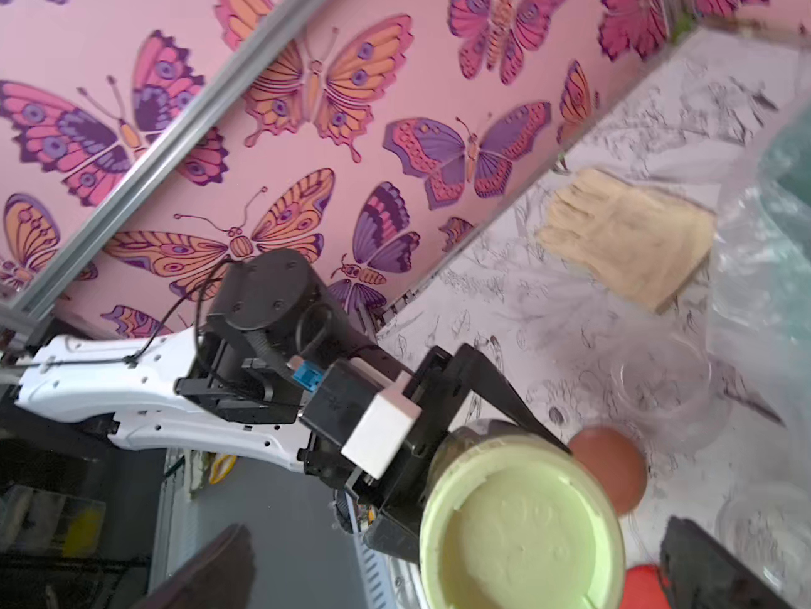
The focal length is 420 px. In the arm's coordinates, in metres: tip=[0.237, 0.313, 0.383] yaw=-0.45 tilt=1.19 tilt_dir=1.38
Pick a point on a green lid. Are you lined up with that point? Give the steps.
Green lid: at (524, 554)
Going straight down, the gripper lands at: (602, 598)
Gap right in the image: about -0.026 m
Gap up in the image: about 0.014 m
Image right, in the arm's axes = (cos(yaw), sin(yaw)) = (cos(-0.45), sin(-0.45)) = (0.900, -0.435)
Image up, in the arm's axes = (-sin(yaw), cos(yaw)) = (0.435, 0.900)
Move = gap right * image right + gap up * image up = -0.026 * (0.900, -0.435) + 0.014 * (0.435, 0.900) = (-0.017, 0.024) m
Goal = tip + move = (0.237, 0.313) + (-0.017, 0.024) = (0.220, 0.337) m
Distance to move = sqrt((-0.017)^2 + 0.024^2) = 0.029 m
Lined up (within 0.02 m)? 0.029 >= 0.02, so no
